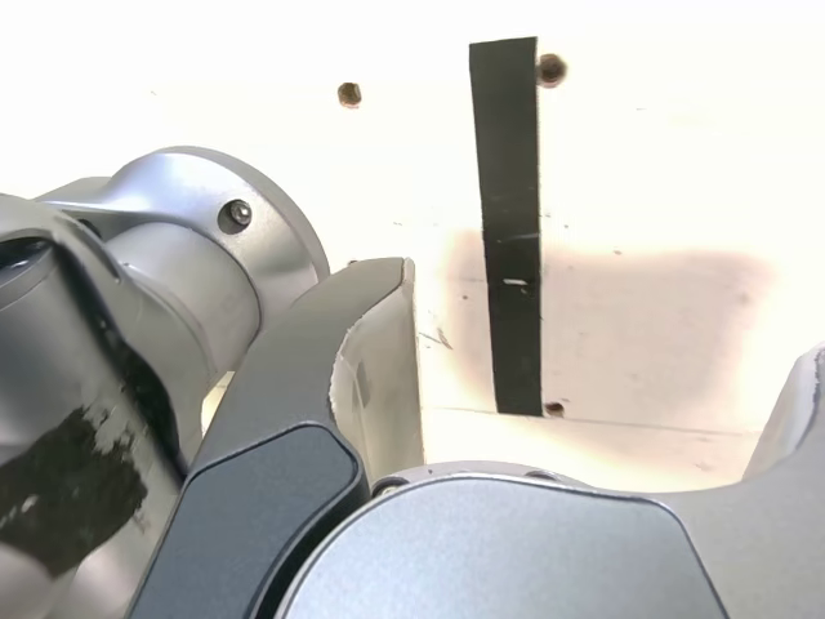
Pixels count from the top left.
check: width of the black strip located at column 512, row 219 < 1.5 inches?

yes

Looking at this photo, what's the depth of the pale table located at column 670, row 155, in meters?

Estimated at 0.151 meters.

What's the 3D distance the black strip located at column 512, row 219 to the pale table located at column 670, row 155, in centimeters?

Just about 5.2 centimeters.

